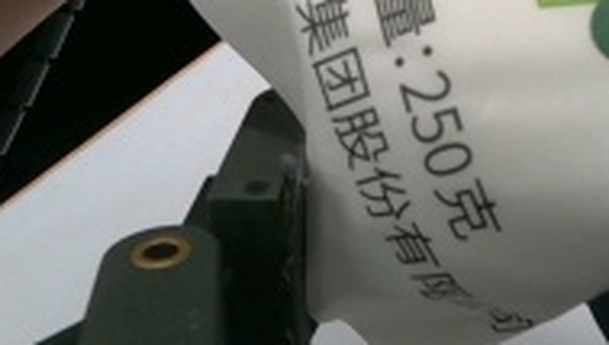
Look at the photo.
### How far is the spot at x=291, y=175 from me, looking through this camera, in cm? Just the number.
8.3

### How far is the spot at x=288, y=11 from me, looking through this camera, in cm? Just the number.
7.8

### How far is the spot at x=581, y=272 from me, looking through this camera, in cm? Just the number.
7.3

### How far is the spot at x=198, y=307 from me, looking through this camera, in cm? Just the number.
6.6

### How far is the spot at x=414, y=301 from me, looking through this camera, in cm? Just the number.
8.7

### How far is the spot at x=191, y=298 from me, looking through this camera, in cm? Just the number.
6.8

